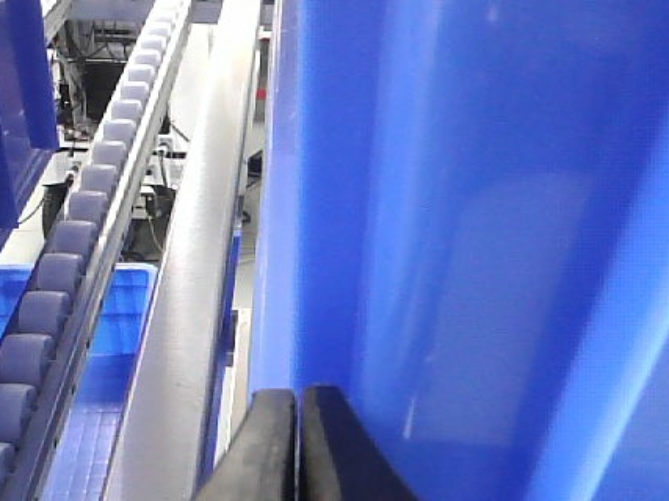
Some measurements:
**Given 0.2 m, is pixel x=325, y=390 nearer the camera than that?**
yes

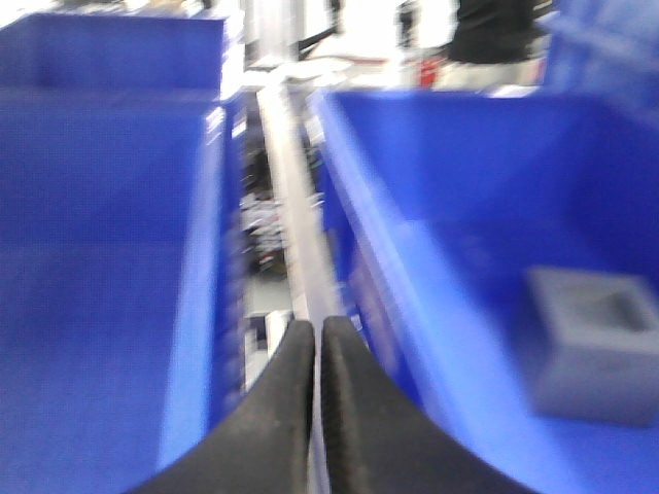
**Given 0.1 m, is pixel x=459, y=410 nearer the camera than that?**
no

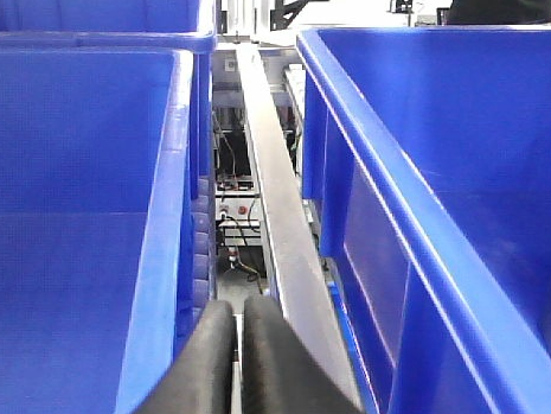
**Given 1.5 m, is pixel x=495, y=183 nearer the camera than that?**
yes

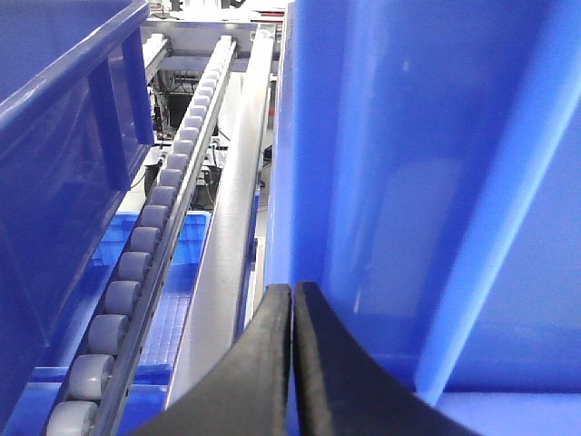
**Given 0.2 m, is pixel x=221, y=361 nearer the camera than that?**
yes

